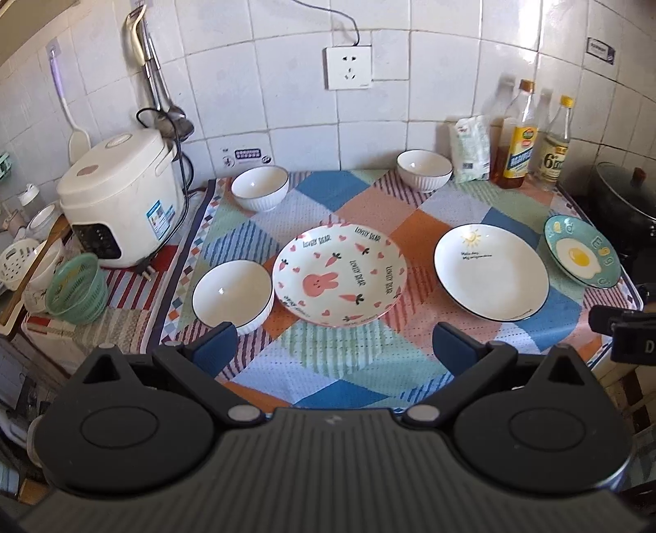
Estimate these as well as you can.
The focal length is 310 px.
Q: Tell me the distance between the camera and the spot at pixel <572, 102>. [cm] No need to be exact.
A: The picture puts the spot at pixel <572, 102> at a depth of 47 cm.
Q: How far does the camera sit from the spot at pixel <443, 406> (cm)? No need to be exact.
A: The estimated depth of the spot at pixel <443, 406> from the camera is 6 cm.
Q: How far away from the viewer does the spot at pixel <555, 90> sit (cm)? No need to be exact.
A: The distance from the camera to the spot at pixel <555, 90> is 51 cm.
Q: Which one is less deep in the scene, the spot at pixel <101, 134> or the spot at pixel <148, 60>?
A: The nearer to the camera, of the spot at pixel <101, 134> and the spot at pixel <148, 60>, is the spot at pixel <148, 60>.
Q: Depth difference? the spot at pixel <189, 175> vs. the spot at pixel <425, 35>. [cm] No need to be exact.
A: The spot at pixel <189, 175> is more remote from the camera than the spot at pixel <425, 35> by 22 cm.
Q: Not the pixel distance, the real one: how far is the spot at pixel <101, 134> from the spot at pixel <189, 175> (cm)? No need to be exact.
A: The vector from the spot at pixel <101, 134> to the spot at pixel <189, 175> has a length of 29 cm.
